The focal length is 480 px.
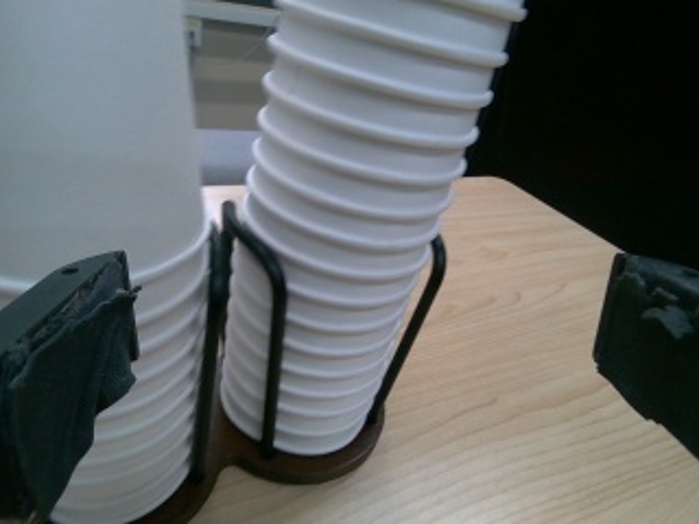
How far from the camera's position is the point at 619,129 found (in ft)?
4.04

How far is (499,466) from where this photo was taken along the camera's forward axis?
11.16 inches

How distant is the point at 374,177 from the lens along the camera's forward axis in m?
0.17

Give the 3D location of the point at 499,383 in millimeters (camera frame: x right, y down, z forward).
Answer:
(106, 86, 346)

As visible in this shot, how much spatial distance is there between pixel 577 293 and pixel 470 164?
1.29 meters

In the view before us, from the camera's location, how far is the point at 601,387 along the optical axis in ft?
1.20

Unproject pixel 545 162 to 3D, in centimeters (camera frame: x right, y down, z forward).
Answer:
(59.1, -30.3, 148.3)

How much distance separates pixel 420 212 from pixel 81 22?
12.4 cm

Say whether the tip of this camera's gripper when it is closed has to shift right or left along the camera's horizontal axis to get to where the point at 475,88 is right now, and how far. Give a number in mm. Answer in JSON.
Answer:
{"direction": "right", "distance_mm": 41}

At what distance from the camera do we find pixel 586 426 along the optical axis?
327 mm

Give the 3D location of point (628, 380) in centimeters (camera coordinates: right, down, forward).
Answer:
(5.0, 2.1, 8.8)

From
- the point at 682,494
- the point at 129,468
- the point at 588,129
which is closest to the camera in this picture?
the point at 129,468

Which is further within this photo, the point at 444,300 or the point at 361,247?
the point at 444,300

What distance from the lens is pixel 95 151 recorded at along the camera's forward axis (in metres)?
0.12

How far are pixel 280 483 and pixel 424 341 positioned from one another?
0.16 meters

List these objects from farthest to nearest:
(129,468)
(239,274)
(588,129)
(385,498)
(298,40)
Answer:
(588,129), (385,498), (239,274), (129,468), (298,40)

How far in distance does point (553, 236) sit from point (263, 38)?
1279 mm

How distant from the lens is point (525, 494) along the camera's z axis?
271 millimetres

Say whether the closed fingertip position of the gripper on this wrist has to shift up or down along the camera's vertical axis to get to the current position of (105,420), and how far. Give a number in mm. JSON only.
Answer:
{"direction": "down", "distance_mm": 54}

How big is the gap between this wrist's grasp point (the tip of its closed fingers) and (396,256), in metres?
0.08

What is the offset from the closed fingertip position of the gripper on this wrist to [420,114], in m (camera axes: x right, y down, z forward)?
(0.021, -0.051, 0.048)

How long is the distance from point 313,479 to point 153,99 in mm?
200

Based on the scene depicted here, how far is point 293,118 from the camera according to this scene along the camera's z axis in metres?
0.17

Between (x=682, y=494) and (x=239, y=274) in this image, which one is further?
(x=682, y=494)

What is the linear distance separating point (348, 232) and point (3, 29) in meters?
0.12

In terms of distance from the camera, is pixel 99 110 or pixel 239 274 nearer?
pixel 99 110

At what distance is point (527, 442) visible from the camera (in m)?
0.30
